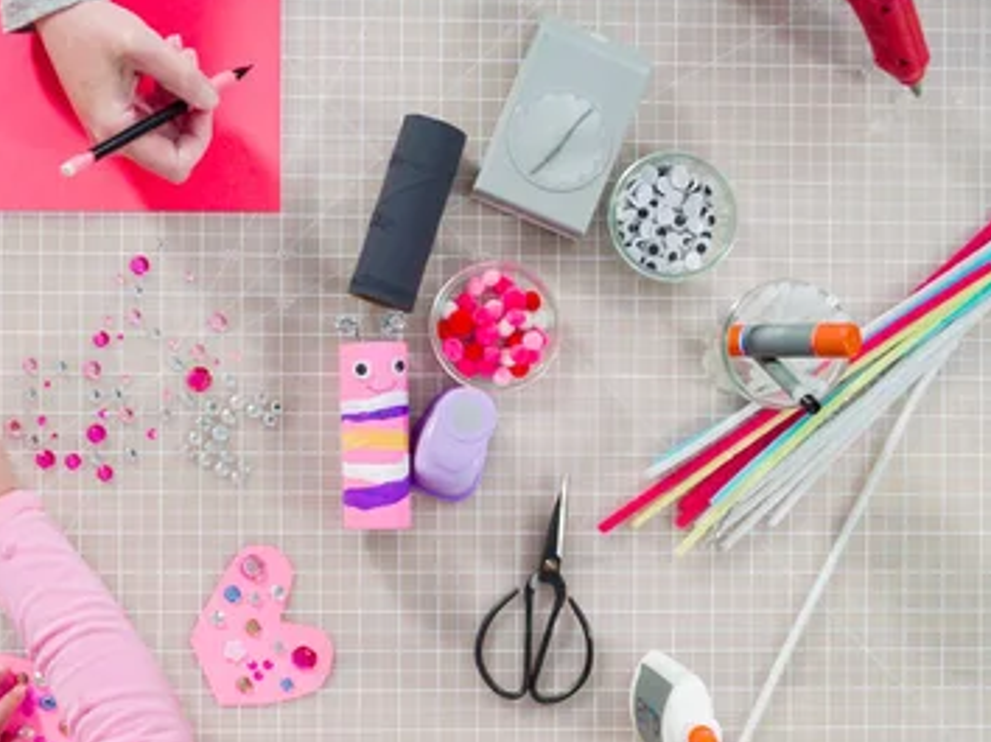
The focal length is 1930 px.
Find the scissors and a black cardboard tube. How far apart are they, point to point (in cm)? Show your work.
Scissors: at (550, 625), depth ≈ 112.4 cm
Black cardboard tube: at (407, 211), depth ≈ 110.5 cm
Gap in the image plane ≈ 25.4 cm
Depth gap = 112.4 − 110.5 = 1.9 cm
Distance = √(gap in the image plane² + depth gap²) = √(25.4² + 1.9²) = 25.5 cm
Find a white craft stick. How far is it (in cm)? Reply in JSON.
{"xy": [832, 561], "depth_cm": 114.7}
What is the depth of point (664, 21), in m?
1.148
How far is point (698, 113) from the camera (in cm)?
115.0
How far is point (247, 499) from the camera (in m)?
1.143
